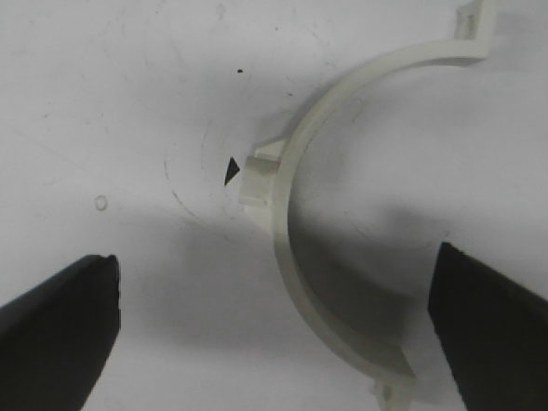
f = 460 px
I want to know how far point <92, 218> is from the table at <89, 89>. My estimate is 0.049 metres.
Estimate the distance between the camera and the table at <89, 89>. The table at <89, 89> sits about 0.170 metres away.
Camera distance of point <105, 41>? Somewhere near 0.168 metres.
